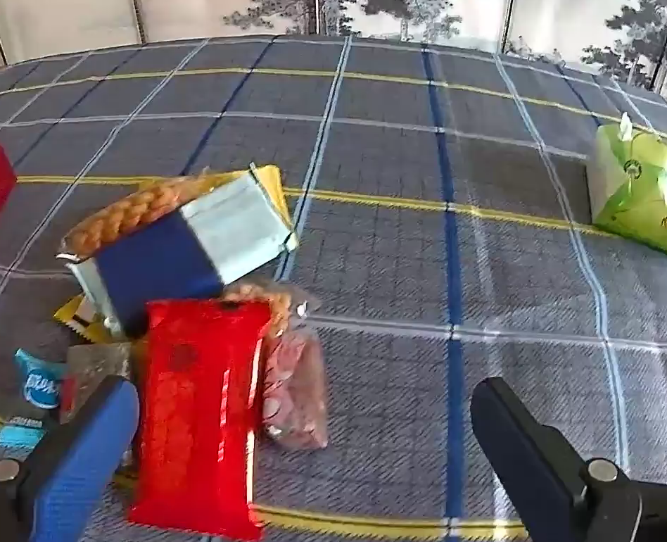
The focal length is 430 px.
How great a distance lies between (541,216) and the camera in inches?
11.92

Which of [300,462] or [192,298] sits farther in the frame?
[192,298]

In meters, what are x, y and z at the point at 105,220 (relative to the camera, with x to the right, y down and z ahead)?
(-0.128, -0.028, 0.218)

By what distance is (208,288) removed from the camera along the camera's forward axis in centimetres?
22.0

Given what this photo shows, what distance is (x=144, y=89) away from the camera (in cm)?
44.0

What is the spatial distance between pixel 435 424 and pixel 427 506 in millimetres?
42

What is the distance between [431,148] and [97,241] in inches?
10.74

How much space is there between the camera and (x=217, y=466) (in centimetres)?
16.7

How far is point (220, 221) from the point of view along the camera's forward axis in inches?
9.14

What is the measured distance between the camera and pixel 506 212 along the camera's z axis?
305 mm

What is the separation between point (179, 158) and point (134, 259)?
0.155m

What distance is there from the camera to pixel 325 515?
0.171 meters

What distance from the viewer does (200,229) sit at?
229 millimetres

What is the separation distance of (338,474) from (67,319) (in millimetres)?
170

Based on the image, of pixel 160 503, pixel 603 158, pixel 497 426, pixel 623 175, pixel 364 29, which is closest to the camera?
pixel 497 426

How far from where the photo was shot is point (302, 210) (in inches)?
11.79

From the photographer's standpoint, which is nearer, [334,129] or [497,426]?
[497,426]

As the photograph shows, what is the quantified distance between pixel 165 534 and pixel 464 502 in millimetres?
137

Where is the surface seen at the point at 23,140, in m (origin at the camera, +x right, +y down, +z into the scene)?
(-0.344, -0.144, 0.377)

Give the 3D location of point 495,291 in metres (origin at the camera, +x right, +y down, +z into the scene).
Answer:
(0.100, 0.013, 0.254)

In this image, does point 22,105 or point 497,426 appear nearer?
point 497,426

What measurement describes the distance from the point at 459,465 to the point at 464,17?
1.049 m

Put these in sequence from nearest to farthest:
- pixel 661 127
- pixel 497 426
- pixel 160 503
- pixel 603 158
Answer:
pixel 497 426, pixel 160 503, pixel 603 158, pixel 661 127
